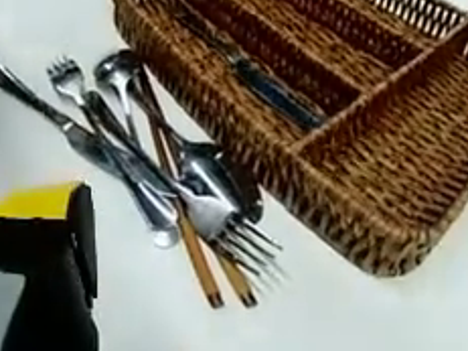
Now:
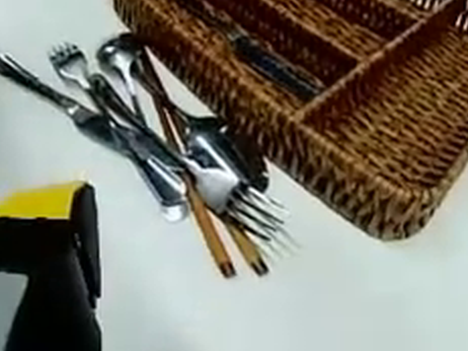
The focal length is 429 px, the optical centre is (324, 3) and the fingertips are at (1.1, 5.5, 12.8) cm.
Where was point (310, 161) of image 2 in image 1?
[306, 194]
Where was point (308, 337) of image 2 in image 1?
out of view
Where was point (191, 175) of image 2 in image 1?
[183, 202]
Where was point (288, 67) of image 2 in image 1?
[289, 93]
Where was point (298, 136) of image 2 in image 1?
[295, 168]
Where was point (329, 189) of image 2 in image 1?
[324, 223]
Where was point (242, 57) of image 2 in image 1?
[242, 81]
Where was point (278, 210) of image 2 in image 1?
[270, 242]
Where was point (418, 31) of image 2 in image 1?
[424, 61]
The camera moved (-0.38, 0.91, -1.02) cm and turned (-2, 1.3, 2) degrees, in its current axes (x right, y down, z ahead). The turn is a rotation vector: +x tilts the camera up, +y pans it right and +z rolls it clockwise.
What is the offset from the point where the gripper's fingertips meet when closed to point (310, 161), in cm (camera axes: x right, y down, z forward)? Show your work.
In image 1: (306, 194)
Lens distortion: too large to triangulate
Estimated depth ≈ 25.6 cm
Right of the camera ≈ -0.9 cm
Down from the camera ≈ 9.9 cm
Offset = (right, down, depth) − fingertips = (-0.9, 9.9, 25.6) − (1.1, 5.5, 12.8) = (-2.0, 4.4, 12.8) cm
Between the fingers? no
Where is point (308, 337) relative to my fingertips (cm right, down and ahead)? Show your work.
In image 1: out of view, so can't triangulate
Estimated depth ≈ 18.2 cm
Right of the camera ≈ -0.9 cm
Down from the camera ≈ 18.4 cm
Offset = (right, down, depth) − fingertips = (-0.9, 18.4, 18.2) − (1.1, 5.5, 12.8) = (-2.0, 12.9, 5.4) cm
Between the fingers? no
